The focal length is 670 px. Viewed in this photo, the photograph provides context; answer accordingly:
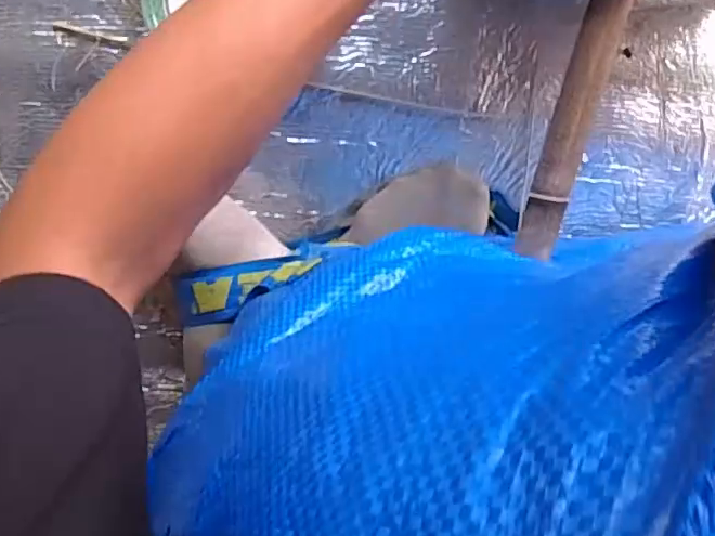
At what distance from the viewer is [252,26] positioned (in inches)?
9.98

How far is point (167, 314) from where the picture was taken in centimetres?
48.7

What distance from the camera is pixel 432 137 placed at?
467mm

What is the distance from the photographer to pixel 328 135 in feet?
1.508

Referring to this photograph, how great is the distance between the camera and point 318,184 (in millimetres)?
472
